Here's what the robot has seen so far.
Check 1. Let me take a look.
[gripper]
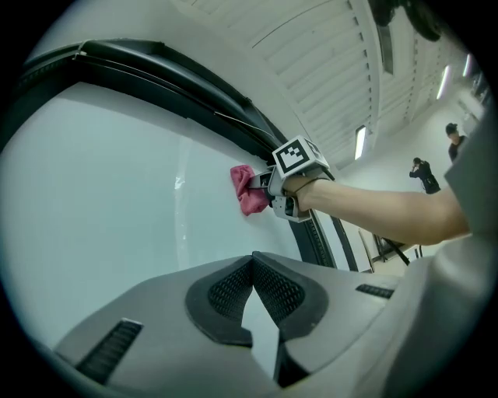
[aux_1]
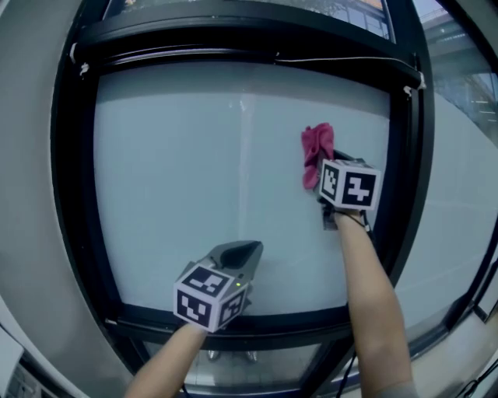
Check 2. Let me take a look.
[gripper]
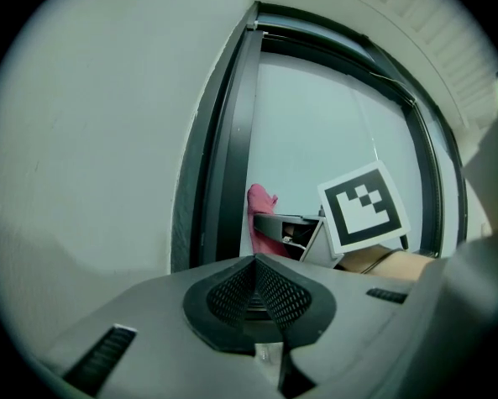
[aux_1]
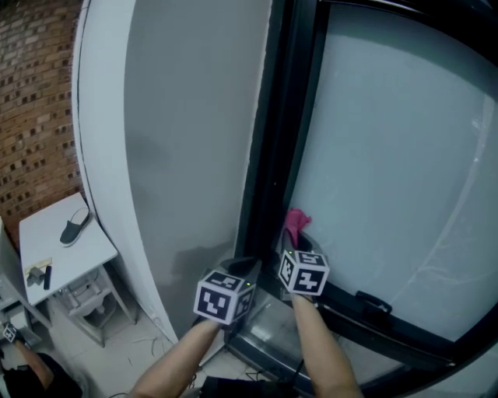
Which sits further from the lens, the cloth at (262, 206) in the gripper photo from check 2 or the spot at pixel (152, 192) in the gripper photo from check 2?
cloth at (262, 206) in the gripper photo from check 2
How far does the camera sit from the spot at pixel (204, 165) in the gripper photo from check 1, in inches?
10.5
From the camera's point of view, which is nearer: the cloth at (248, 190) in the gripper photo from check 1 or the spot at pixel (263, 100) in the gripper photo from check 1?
cloth at (248, 190) in the gripper photo from check 1
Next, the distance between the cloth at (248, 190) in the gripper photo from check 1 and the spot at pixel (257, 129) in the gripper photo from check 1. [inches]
10.2
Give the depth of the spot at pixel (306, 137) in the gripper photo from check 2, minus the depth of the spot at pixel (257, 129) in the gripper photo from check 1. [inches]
-5.0
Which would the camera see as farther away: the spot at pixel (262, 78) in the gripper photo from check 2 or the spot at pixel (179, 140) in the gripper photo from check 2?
spot at pixel (262, 78) in the gripper photo from check 2
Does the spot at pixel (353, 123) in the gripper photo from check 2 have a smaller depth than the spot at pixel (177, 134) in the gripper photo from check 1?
no
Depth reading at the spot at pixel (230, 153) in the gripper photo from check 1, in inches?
15.0
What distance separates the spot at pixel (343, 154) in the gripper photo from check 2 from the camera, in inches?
10.7
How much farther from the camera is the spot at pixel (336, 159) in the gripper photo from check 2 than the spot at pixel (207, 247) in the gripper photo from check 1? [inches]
3.5
